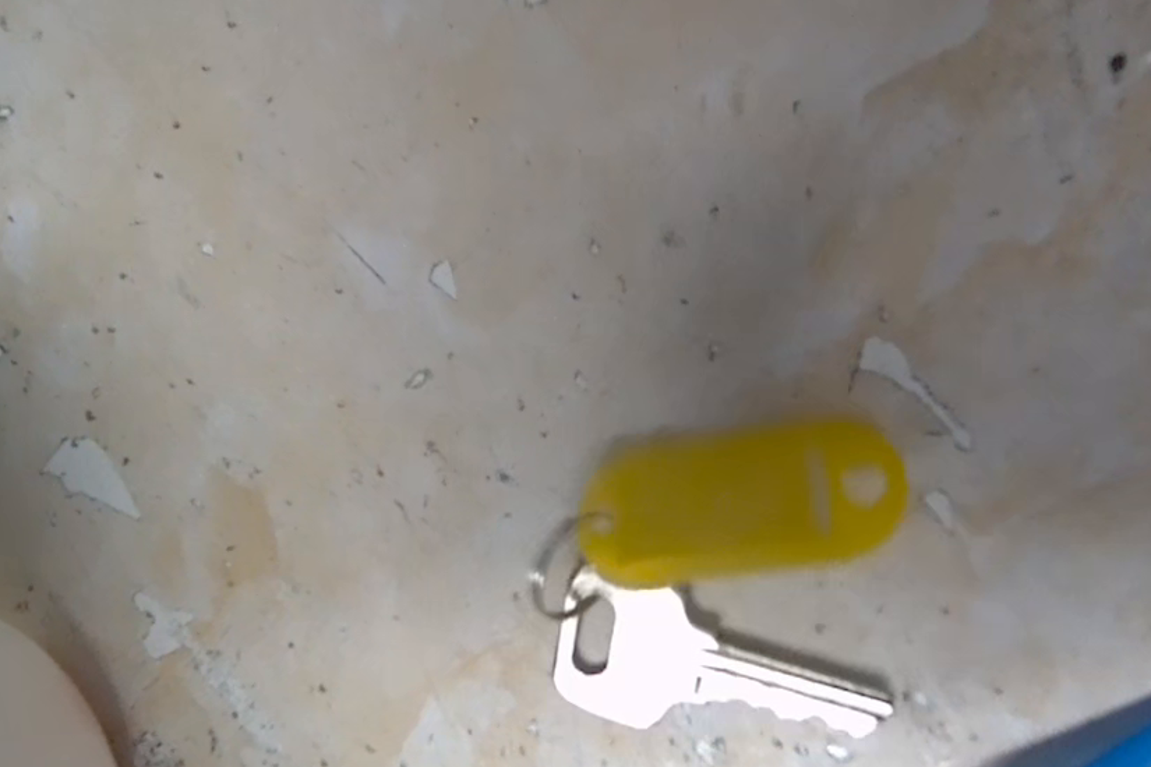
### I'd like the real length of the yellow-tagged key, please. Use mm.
49

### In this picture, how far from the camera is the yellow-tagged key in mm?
139

